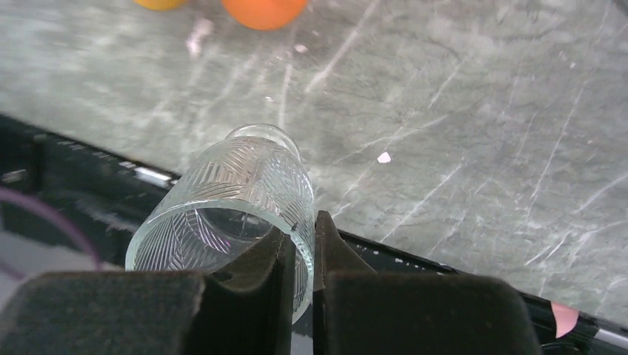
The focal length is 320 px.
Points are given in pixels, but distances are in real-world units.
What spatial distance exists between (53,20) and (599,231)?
47.8cm

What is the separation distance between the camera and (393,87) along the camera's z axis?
24.1 centimetres

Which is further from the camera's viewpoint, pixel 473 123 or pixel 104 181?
pixel 104 181

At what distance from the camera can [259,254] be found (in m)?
0.092

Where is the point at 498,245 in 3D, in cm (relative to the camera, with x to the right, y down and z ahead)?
(14.7, 5.7, 26.2)

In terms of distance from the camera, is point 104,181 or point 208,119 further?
point 104,181

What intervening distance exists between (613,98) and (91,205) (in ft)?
1.475

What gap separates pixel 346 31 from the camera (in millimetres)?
236

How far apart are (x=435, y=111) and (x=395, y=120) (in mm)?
29

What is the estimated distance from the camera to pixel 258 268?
81mm

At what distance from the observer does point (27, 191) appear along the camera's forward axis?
32.0 centimetres

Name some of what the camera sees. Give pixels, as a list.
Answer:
- clear cut-pattern wine glass (229,195)

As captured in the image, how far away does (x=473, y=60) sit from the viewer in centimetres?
22.6

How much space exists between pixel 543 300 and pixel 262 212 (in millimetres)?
280

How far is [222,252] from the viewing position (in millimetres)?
153

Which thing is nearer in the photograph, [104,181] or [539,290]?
[539,290]

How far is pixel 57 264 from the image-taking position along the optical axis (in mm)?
349

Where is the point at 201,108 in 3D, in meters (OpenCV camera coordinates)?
(-0.100, -0.058, 0.272)
